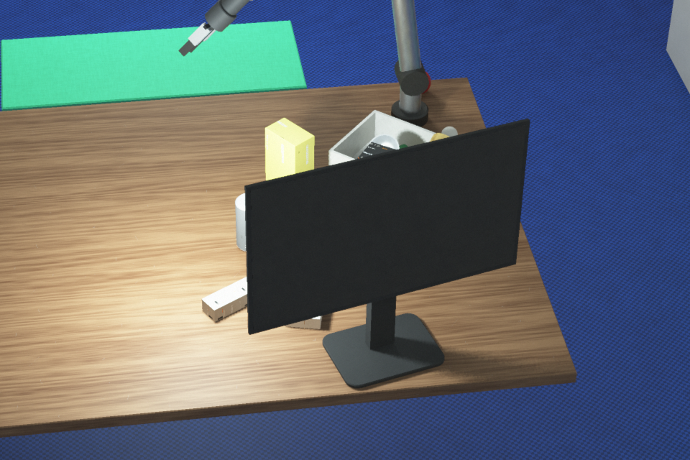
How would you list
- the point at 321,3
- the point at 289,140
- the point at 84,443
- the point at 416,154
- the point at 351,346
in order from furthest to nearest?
the point at 321,3 > the point at 84,443 > the point at 289,140 > the point at 351,346 > the point at 416,154

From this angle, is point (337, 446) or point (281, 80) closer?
point (337, 446)

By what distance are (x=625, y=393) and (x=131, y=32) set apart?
1.872m

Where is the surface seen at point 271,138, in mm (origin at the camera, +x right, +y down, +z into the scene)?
(-167, -208, 4065)

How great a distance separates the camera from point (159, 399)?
360.0cm

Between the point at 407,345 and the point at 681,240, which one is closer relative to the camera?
the point at 407,345

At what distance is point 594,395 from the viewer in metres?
4.793

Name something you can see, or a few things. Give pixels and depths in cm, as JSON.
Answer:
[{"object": "monitor", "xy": [383, 242], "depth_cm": 353.0}]

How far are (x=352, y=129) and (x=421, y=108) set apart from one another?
0.754ft

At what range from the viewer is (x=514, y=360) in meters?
3.708

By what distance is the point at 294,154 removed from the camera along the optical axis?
13.208 feet

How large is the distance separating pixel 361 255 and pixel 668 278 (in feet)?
6.177

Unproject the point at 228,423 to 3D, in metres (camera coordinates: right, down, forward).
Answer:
(-0.305, 0.506, 4.688)

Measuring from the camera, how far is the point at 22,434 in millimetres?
3553

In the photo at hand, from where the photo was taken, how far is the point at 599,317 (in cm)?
504.2

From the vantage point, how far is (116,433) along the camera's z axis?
4.653m

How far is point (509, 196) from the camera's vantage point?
359.3cm

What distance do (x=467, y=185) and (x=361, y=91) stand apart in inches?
39.21
